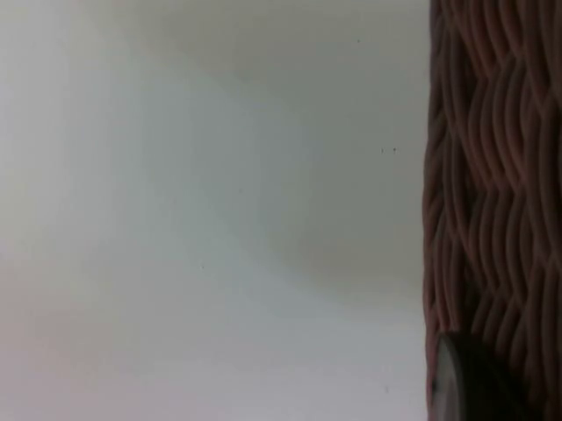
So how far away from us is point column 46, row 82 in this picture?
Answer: About 27.6 centimeters.
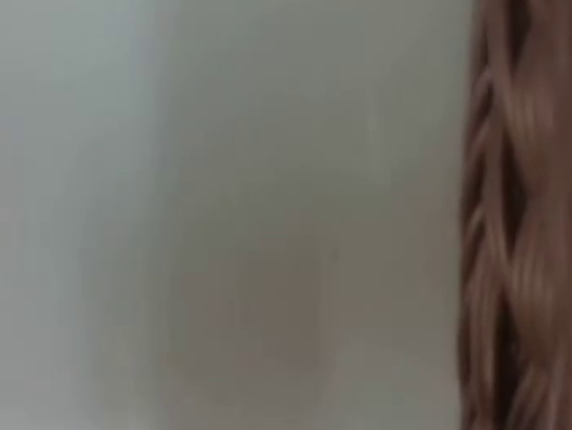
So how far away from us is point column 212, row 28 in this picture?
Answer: About 14.7 centimeters.
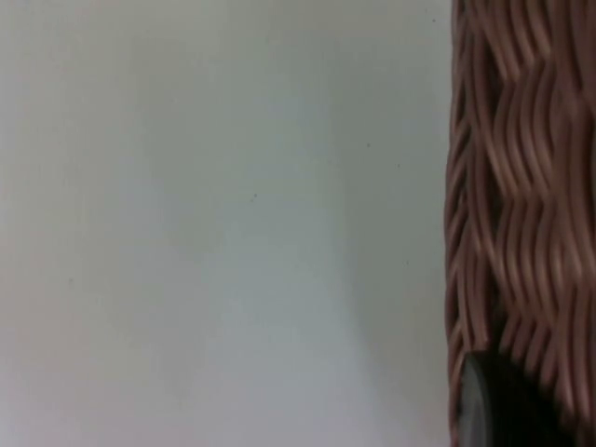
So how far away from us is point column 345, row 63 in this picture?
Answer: About 27.0 centimeters.
